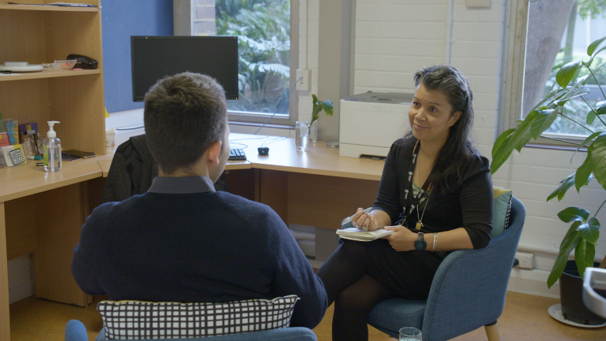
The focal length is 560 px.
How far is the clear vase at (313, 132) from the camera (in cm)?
324.6
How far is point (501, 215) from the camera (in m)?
2.021
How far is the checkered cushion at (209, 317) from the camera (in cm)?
110.3
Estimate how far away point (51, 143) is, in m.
2.469
